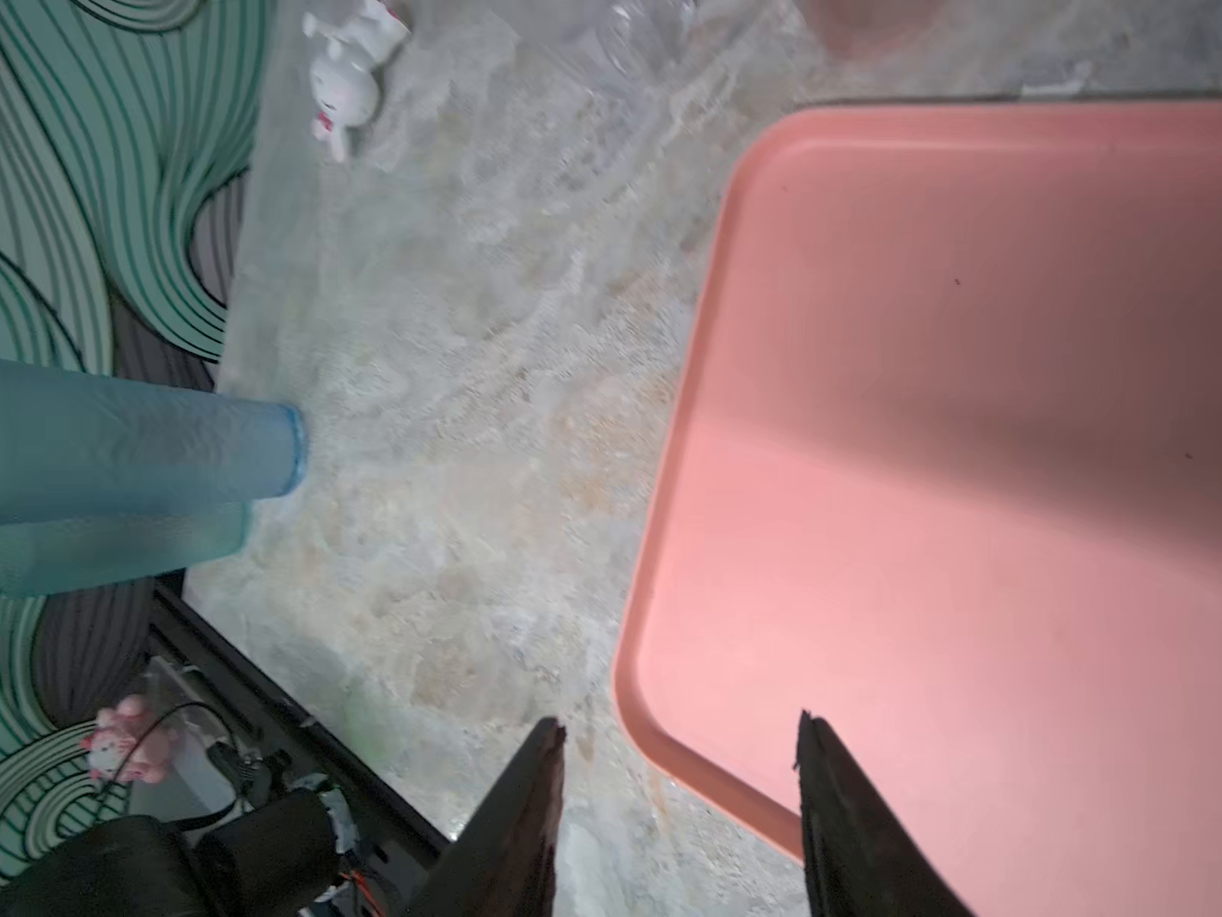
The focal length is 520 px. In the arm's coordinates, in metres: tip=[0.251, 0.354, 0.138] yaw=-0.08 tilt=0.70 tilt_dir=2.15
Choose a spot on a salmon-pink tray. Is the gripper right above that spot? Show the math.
Salmon-pink tray: at (1019, 526)
Where the gripper would land: (817, 603)
Offset right in the picture ≈ 0.070 m
Offset up in the picture ≈ 0.031 m
Picture right, in the arm's axes = (cos(yaw), sin(yaw)) = (cos(-0.08), sin(-0.08)) = (0.997, -0.080)
Picture up, in the arm's axes = (-sin(yaw), cos(yaw)) = (0.080, 0.997)
Move = offset right × picture right + offset up × picture up = 0.070 × (0.997, -0.080) + 0.031 × (0.080, 0.997) = (0.072, 0.025) m
Goal = tip + move = (0.251, 0.354) + (0.072, 0.025) = (0.323, 0.379) m
Distance to move = √(0.072² + 0.025²) = 0.076 m
Lined up (within 0.02 m)? 0.076 ≥ 0.02, so no
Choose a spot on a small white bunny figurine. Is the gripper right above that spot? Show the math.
Small white bunny figurine: at (363, 43)
Where the gripper would land: (817, 603)
Offset right in the picture ≈ -0.270 m
Offset up in the picture ≈ 0.306 m
Picture right, in the arm's axes = (cos(yaw), sin(yaw)) = (cos(-0.08), sin(-0.08)) = (0.997, -0.080)
Picture up, in the arm's axes = (-sin(yaw), cos(yaw)) = (0.080, 0.997)
Move = offset right × picture right + offset up × picture up = -0.270 × (0.997, -0.080) + 0.306 × (0.080, 0.997) = (-0.245, 0.327) m
Goal = tip + move = (0.251, 0.354) + (-0.245, 0.327) = (0.006, 0.681) m
Distance to move = √((-0.245)² + 0.327²) = 0.409 m
Lined up (within 0.02 m)? 0.409 ≥ 0.02, so no
